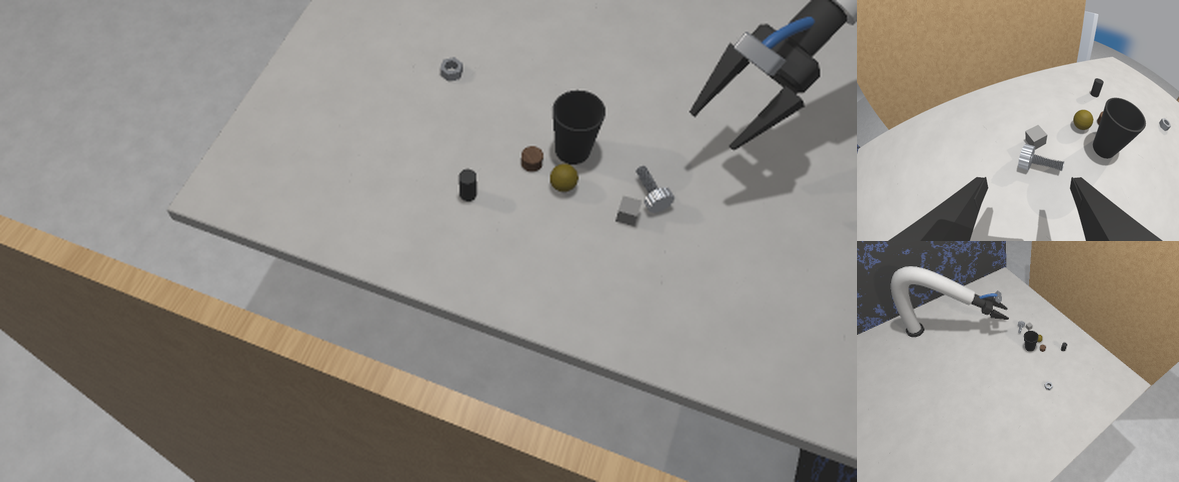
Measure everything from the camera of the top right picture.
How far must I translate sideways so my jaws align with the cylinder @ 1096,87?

16.7 cm right, roughly.

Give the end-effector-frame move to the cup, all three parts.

The fingertips need to go 11.7 cm right, 1.3 cm up and 8.2 cm forward.

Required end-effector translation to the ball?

I'd say 9.5 cm right, 1.6 cm up and 15.7 cm forward.

